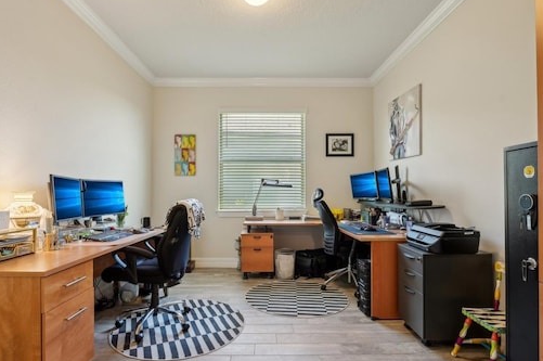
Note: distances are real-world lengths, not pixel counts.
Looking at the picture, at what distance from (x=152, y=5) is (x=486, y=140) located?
2923 millimetres

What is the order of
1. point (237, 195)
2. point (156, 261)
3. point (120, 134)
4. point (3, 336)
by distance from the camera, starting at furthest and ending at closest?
point (237, 195) > point (120, 134) > point (156, 261) > point (3, 336)

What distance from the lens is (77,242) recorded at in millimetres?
2105

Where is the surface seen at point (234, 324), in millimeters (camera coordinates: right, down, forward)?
(-313, 1221, 2381)

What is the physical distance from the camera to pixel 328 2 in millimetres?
2497

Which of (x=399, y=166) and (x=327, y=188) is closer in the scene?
(x=399, y=166)

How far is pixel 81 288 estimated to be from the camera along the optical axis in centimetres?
161

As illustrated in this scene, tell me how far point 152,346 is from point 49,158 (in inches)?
64.0

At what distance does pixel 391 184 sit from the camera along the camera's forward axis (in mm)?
3326

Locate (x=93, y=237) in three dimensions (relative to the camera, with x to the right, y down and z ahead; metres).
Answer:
(-1.39, 0.45, 2.20)

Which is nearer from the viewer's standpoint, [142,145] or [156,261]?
[156,261]

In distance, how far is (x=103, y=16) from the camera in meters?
2.68

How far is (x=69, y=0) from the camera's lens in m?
2.36

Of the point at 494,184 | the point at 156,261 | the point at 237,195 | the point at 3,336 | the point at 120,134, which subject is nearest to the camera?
the point at 3,336

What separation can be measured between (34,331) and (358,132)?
4.10 meters

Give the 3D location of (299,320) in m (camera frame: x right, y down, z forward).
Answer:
(0.25, 1.24, 2.49)

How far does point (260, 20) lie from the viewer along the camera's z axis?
273 centimetres

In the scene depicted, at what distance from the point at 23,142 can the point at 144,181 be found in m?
2.01

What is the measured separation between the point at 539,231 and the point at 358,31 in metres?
2.45

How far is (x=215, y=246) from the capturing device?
4176mm

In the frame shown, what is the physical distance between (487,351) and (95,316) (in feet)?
10.4

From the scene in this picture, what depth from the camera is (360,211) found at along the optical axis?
410cm
